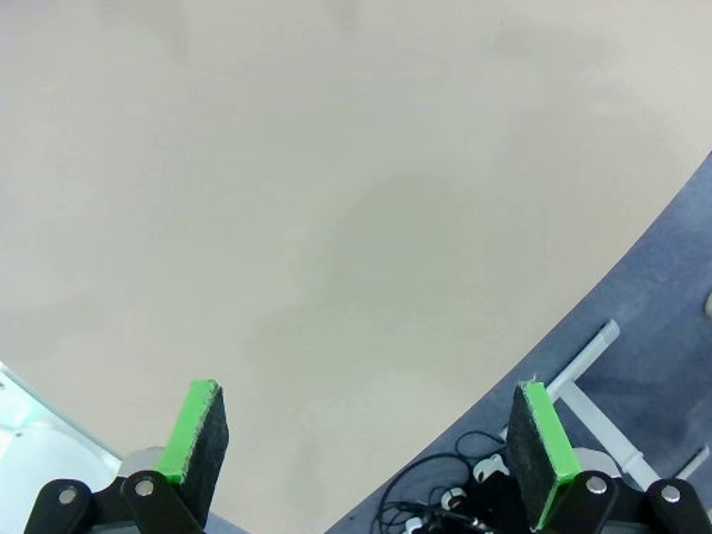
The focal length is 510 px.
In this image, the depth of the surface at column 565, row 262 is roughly 13.4 in.
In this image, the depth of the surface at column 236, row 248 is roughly 11.9 in.
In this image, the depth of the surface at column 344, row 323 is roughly 13.0 in.
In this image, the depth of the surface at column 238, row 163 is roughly 11.3 in.
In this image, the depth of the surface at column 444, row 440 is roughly 57.6 in.
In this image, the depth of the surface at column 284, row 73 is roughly 10.8 in.
